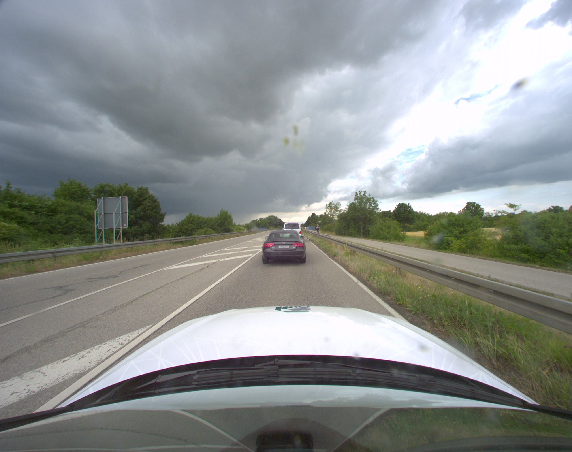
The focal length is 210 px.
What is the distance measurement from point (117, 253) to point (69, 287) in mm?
7219

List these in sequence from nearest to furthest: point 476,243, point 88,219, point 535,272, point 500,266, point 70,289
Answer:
point 70,289, point 535,272, point 500,266, point 476,243, point 88,219

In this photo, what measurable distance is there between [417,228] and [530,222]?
216 feet

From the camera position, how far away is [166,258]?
11.1m

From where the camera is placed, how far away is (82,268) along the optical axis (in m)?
8.44

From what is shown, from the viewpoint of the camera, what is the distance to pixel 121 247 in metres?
12.0

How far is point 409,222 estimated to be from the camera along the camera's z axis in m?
66.1

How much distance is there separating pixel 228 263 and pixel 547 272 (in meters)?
10.9

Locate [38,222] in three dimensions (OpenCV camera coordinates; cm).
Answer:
(-2004, -20, 1703)

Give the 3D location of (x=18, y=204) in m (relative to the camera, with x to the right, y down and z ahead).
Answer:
(-21.05, -1.53, 16.61)

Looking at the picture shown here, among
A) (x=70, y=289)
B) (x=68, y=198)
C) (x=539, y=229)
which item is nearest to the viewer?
(x=70, y=289)

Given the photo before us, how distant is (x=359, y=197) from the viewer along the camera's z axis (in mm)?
26930

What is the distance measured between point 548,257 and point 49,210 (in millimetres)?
33029

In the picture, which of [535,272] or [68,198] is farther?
[68,198]

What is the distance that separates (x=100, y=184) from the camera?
27825mm

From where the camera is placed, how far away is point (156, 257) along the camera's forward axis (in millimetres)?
11494

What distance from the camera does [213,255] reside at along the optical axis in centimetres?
1181

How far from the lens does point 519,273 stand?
21.5 feet

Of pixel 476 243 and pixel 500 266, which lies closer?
pixel 500 266

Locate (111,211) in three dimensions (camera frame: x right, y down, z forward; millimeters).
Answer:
(-11673, -861, 14002)

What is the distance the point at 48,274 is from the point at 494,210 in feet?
59.3

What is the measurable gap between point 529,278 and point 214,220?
40.1 m

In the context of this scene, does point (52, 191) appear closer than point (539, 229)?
No
